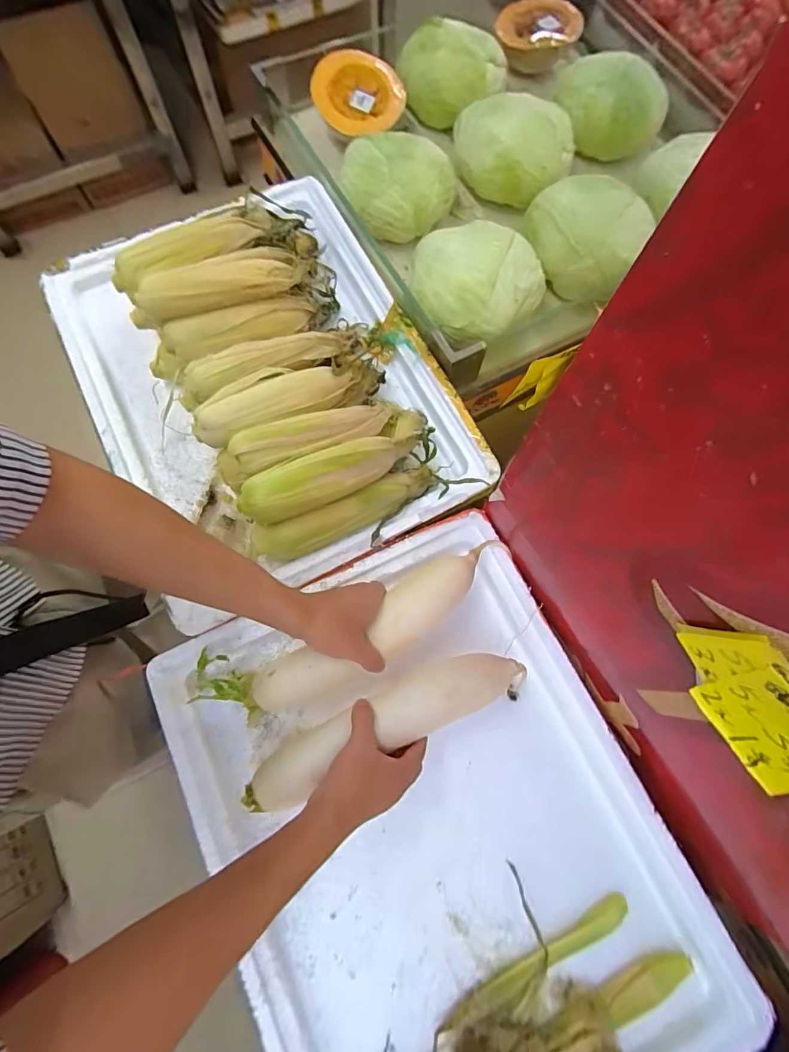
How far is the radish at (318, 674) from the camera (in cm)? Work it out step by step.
Opposite edges: (193, 698), (473, 581)
Real size ≈ 35.4 cm
Size in pixels = √((473 - 193)² + (698 - 581)²) = 303 px
Focal length ≈ 460 px
Depth = focal length · real size / size in pixels = 460 · 35.4 / 303 = 53.7 cm
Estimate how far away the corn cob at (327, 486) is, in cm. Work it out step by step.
Opposite edges: (238, 509), (417, 443)
Real size ≈ 22.7 cm
Size in pixels = √((417 - 238)² + (509 - 443)²) = 191 px
Depth = focal length · real size / size in pixels = 460 · 22.7 / 191 = 54.7 cm
